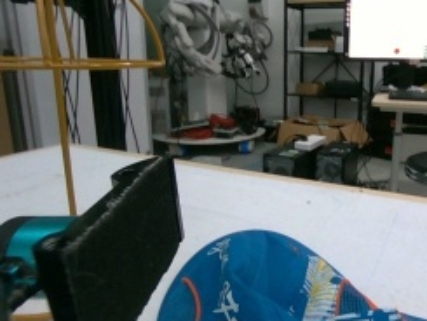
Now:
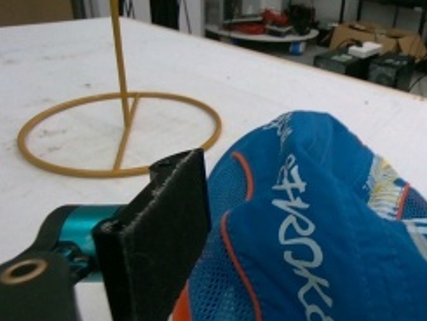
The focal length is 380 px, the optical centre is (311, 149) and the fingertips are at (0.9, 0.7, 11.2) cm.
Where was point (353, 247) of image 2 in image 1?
out of view
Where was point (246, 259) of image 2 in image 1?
out of view
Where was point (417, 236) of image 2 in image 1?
out of view
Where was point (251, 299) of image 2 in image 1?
out of view
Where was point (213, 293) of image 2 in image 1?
out of view
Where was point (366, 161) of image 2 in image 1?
[302, 267]
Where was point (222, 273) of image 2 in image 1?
out of view
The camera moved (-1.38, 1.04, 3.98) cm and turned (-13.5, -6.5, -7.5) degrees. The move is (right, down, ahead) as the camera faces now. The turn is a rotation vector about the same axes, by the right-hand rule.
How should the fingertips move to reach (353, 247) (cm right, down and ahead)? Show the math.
In image 1: out of view, so can't triangulate
Depth by eye ≈ 10.9 cm
Right of the camera = (x − centre x) × depth ÷ focal length = (353 − 311) × 10.9 ÷ 380 = 1.2 cm
Down from the camera = (y − centre y) × depth ÷ focal length = (247 − 149) × 10.9 ÷ 380 = 2.8 cm
From the fingertips = (right, down, depth) − fingertips = (1.2, 2.8, 10.9) − (0.9, 0.7, 11.2) = (0.3, 2.1, -0.3) cm
Is that point where the fingertips would close? no
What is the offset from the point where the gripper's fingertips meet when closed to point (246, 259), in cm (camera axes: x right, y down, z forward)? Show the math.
In image 1: out of view, so can't triangulate
Depth by eye ≈ 11.8 cm
Right of the camera = (x − centre x) × depth ÷ focal length = (246 − 311) × 11.8 ÷ 380 = -2.0 cm
Down from the camera = (y − centre y) × depth ÷ focal length = (259 − 149) × 11.8 ÷ 380 = 3.4 cm
From the fingertips = (right, down, depth) − fingertips = (-2.0, 3.4, 11.8) − (0.9, 0.7, 11.2) = (-2.9, 2.7, 0.6) cm
Is that point where the fingertips would close? no
